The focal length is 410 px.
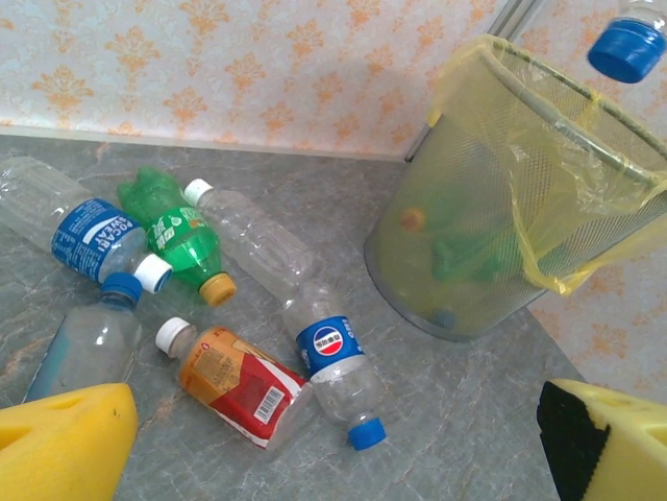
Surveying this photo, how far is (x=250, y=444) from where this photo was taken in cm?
33.5

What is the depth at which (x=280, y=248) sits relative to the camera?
0.418m

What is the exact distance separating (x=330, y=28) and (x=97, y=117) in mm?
334

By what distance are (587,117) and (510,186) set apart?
245 millimetres

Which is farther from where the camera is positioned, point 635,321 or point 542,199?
point 635,321

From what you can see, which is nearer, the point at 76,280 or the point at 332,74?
the point at 76,280

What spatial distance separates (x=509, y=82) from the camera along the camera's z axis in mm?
343

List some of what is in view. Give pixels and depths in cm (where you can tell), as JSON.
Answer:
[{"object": "green bottle", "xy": [172, 235], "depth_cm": 37.5}, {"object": "red-labelled bottle", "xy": [238, 385], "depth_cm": 30.5}, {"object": "Pepsi bottle", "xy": [336, 360], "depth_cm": 36.3}, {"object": "short clear bottle", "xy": [95, 346]}, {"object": "long clear bottle", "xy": [255, 238]}, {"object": "blue-labelled bottle", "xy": [89, 233], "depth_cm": 33.3}]

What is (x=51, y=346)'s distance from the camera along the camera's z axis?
275 millimetres

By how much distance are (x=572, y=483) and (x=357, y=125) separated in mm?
718

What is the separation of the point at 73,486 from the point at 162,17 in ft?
1.700

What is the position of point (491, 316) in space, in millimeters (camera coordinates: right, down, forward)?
(195, 78, 490)

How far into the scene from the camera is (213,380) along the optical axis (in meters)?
0.309

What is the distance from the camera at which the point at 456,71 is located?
40.3cm

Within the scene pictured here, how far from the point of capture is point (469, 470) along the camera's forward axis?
406 mm

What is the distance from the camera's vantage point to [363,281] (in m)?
0.528

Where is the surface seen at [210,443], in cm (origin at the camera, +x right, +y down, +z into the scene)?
(-9.4, 15.2, 32.3)

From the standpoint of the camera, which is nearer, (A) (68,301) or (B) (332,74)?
(A) (68,301)
